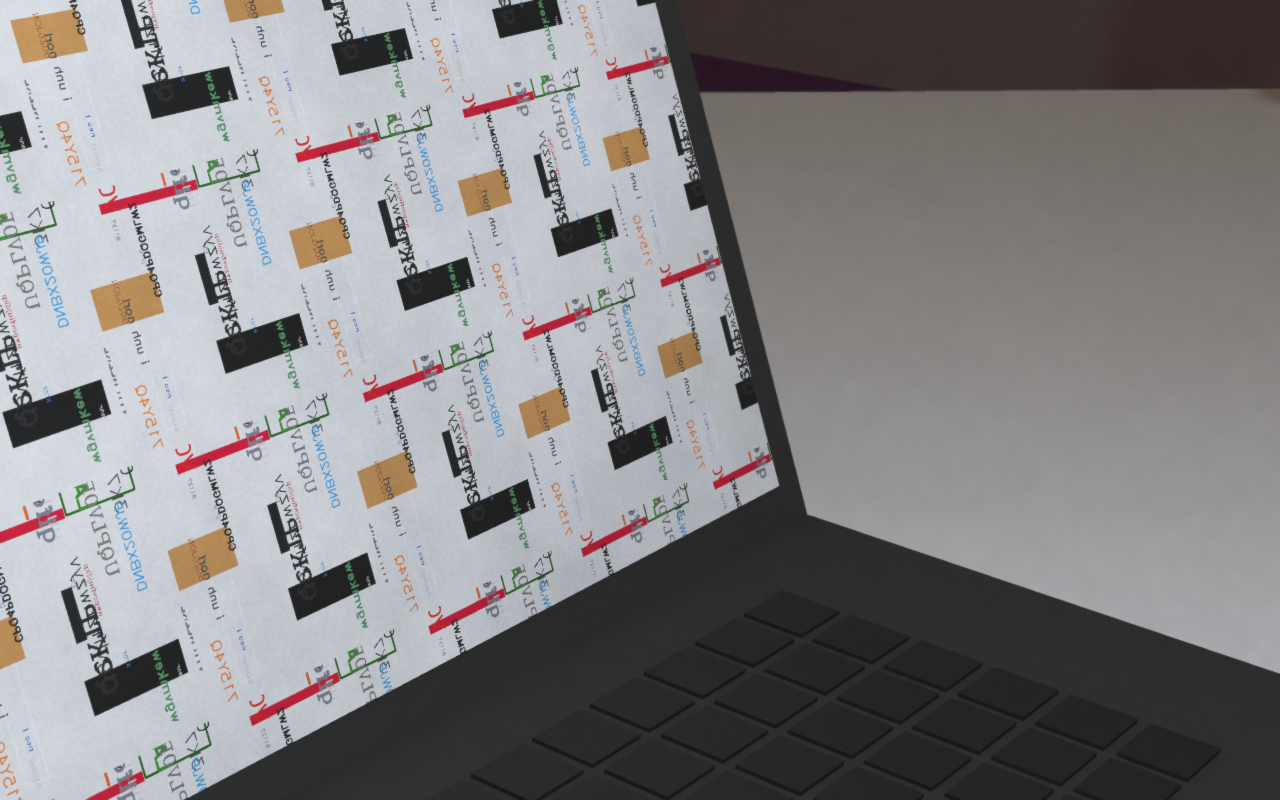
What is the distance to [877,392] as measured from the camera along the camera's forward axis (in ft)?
2.299

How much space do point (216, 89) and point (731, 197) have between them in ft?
1.481

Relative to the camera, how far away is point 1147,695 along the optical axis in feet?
1.649

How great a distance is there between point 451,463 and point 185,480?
71 millimetres

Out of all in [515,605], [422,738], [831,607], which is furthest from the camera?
[831,607]

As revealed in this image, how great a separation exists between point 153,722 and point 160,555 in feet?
0.103

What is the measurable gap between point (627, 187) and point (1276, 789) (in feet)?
0.663

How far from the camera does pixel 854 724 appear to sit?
19.04 inches

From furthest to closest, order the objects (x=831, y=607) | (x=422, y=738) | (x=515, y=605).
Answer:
1. (x=831, y=607)
2. (x=515, y=605)
3. (x=422, y=738)

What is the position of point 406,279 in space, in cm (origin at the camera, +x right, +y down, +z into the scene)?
(-5.0, -2.6, 48.9)

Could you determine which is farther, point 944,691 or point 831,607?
point 831,607

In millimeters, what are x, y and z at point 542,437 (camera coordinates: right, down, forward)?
(-22, 8, 516)

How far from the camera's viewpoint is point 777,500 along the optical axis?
22.80 inches

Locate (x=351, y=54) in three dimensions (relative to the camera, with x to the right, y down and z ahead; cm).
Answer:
(-6.1, -7.3, 48.4)

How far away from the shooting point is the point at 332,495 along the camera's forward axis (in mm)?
467

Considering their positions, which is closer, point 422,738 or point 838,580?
point 422,738

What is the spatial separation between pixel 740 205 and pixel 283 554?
17.76 inches

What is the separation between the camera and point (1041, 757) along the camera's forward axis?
1.555 ft

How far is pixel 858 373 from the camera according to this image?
71.5 cm

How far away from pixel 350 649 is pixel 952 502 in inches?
8.51

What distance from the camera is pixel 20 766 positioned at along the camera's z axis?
1.330 ft

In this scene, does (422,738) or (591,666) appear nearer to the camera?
(422,738)

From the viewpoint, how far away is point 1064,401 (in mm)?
700
